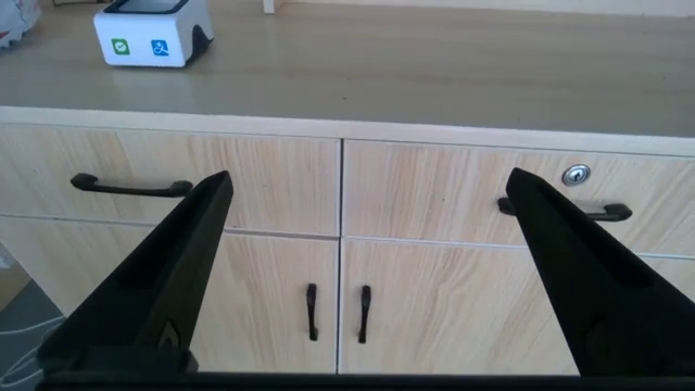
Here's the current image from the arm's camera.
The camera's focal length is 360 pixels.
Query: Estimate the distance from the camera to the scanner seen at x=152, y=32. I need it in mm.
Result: 345 mm.
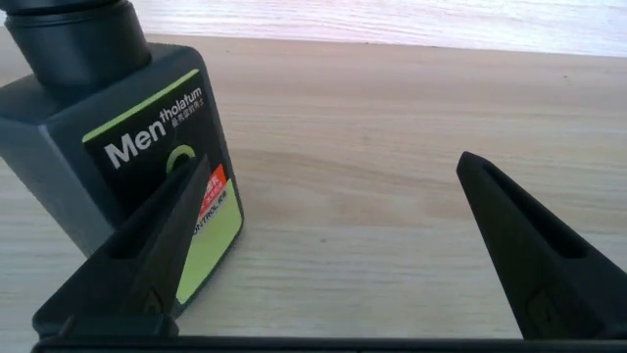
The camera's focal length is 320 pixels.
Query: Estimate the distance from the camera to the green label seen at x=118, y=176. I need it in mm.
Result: 92 mm.
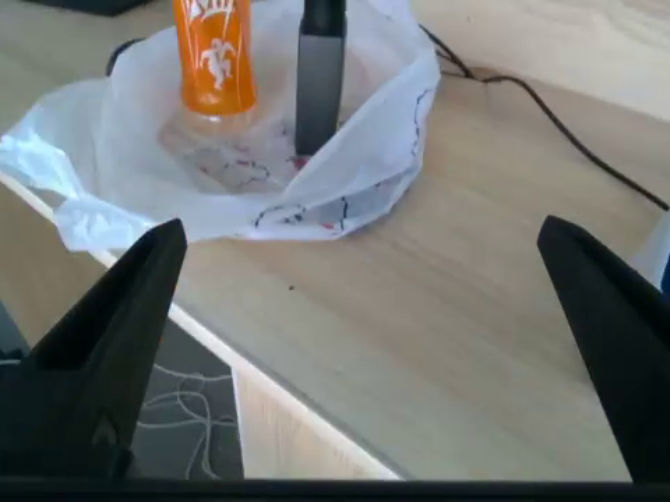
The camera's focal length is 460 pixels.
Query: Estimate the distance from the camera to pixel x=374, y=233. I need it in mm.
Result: 299 mm.
